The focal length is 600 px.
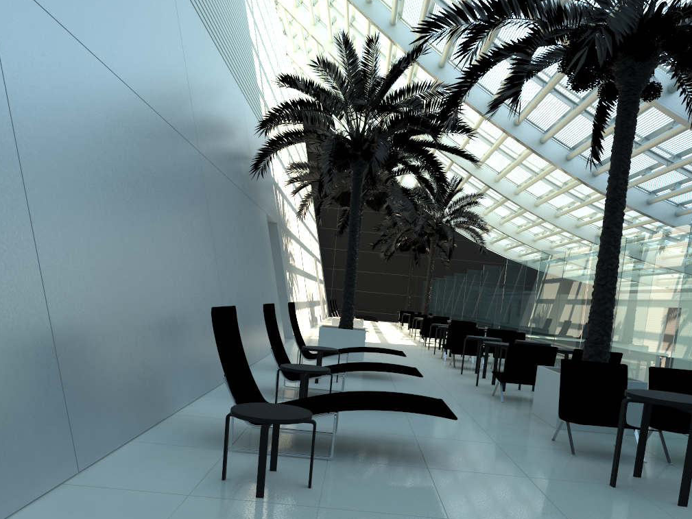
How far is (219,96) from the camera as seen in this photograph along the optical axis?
11.4 meters

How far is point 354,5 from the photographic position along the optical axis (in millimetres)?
19746

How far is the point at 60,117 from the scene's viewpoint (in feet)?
15.3

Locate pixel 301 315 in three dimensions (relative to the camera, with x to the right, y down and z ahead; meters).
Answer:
(-1.51, 1.88, 20.30)

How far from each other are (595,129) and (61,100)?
7.48 meters

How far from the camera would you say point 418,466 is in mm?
4677

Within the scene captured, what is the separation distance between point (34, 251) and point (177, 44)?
224 inches

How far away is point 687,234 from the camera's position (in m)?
7.94

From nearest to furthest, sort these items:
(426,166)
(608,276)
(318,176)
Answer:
(608,276), (426,166), (318,176)

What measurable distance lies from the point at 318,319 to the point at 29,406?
24.8 meters

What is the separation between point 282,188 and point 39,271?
54.6 ft

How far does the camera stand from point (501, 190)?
25.3 metres

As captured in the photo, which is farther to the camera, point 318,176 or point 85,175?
point 318,176

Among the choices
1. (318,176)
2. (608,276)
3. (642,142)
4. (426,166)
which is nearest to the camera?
(608,276)

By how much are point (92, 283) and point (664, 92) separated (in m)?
12.6

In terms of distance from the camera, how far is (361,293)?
124 feet

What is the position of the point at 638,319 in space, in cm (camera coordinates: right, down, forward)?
(436, 89, 887)

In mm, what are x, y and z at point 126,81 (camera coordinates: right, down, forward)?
(-2172, -1721, 6347)

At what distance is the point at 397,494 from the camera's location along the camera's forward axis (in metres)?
3.92

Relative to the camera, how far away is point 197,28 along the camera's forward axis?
10445 millimetres

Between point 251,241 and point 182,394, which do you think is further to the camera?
point 251,241

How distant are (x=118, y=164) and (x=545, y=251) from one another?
30.6 feet
